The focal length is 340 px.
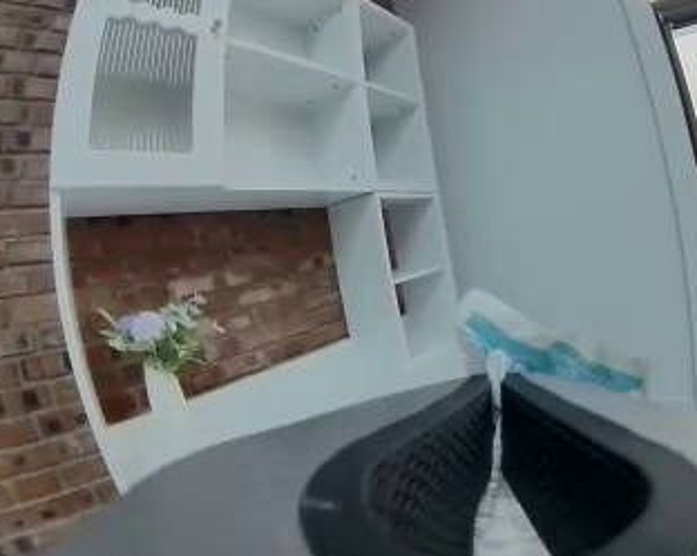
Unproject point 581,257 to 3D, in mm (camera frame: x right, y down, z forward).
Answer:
(831, -47, 1032)

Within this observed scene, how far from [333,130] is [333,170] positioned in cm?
12.4

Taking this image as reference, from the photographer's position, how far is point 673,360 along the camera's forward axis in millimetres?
838

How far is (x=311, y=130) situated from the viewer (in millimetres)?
1086

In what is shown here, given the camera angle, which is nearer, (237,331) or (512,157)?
(237,331)

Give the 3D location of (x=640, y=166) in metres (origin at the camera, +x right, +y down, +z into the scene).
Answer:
(0.960, -0.359, 0.806)

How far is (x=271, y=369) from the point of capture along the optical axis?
1.039 m

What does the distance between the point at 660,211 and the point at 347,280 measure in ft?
3.556

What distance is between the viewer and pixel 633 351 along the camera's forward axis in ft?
3.117

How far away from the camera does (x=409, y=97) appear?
105.5cm

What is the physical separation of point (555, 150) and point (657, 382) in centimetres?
99.1

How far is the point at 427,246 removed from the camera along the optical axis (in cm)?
117.7

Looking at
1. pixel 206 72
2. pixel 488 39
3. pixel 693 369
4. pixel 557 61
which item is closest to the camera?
pixel 206 72

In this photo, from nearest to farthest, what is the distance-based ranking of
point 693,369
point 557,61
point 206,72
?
1. point 206,72
2. point 693,369
3. point 557,61

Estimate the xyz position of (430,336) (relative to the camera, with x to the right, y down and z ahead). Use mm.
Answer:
(282, 216, 1220)

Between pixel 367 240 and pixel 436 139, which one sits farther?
pixel 436 139

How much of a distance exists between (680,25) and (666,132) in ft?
2.151

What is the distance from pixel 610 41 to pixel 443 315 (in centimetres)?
121.7

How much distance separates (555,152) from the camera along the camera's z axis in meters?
1.030

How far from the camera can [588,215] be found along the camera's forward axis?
983mm

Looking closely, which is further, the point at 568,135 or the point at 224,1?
the point at 568,135

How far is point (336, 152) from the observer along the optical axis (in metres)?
1.016

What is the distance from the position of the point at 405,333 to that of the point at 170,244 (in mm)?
826
